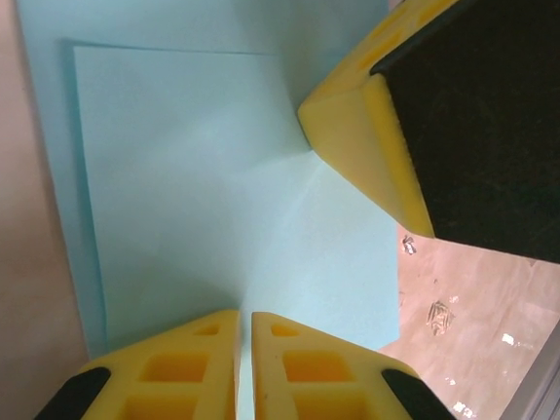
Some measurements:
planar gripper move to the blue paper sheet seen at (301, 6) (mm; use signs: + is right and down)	[14, -71]
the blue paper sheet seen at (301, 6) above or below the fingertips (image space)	above
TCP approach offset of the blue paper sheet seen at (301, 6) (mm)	36
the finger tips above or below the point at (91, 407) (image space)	above
